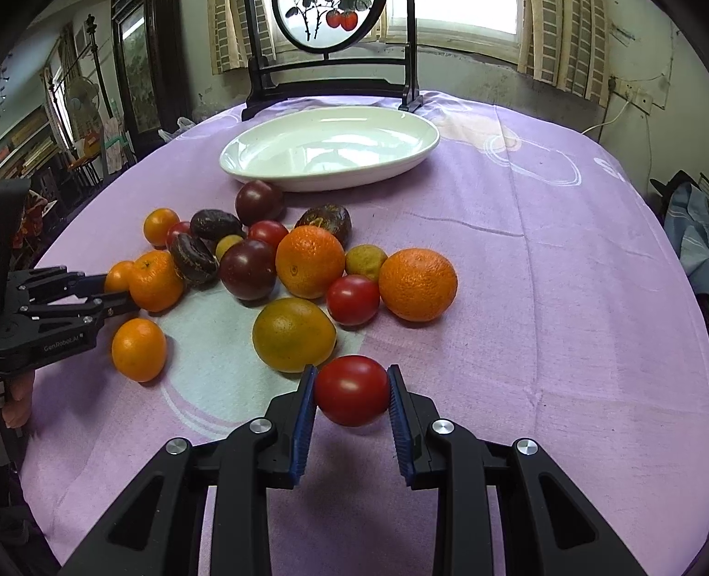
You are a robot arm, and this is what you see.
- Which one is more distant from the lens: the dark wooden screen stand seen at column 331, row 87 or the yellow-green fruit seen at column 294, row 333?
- the dark wooden screen stand
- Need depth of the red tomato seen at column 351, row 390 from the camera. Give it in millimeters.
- 95 millimeters
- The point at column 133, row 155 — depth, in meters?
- 1.315 meters
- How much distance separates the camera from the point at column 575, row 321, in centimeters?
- 15.1 centimeters
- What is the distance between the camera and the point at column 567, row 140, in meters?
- 0.368 meters
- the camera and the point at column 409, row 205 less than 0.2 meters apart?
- no
